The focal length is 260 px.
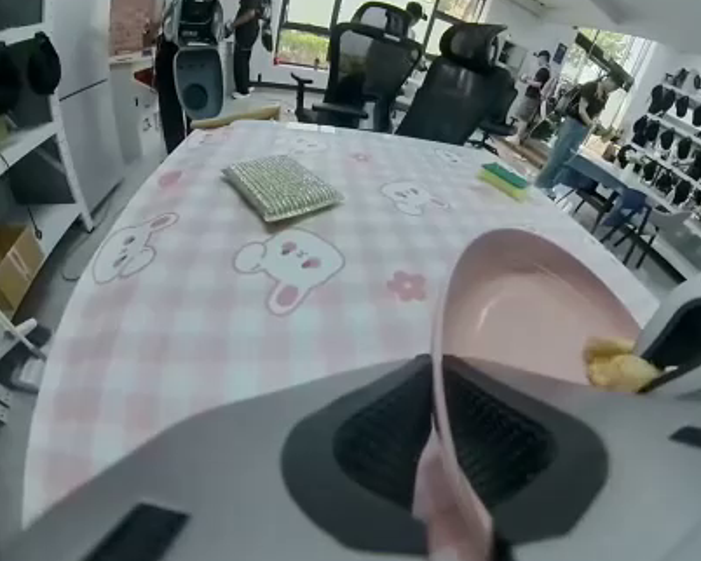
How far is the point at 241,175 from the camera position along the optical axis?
0.277m

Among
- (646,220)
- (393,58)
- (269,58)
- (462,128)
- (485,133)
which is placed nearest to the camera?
(462,128)

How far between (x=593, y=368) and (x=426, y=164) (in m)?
0.388

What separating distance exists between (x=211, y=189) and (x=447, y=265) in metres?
0.268

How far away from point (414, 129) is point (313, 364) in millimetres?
1016

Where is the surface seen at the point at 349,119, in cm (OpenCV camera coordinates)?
(-3.8, -73.2, 108.1)

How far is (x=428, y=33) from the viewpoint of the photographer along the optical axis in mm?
3170

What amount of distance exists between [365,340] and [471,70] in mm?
918

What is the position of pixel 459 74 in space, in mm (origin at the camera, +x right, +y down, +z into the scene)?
(339, -711, 669)

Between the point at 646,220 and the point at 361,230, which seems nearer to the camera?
the point at 361,230

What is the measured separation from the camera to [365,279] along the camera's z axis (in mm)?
222

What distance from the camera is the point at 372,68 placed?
105.1 centimetres

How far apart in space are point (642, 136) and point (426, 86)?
2983 millimetres

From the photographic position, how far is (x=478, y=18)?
2.796 metres

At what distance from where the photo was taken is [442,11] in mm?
2832

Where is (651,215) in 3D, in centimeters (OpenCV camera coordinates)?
(231.4, -40.3, 114.8)

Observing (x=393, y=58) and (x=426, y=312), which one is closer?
(x=426, y=312)

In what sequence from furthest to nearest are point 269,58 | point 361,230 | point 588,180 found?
1. point 269,58
2. point 588,180
3. point 361,230

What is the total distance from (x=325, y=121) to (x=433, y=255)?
3.745 feet

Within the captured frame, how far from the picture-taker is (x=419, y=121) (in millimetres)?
878

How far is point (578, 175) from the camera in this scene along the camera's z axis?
1.749 m

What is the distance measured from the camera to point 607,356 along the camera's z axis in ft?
0.463

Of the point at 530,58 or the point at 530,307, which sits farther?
the point at 530,58
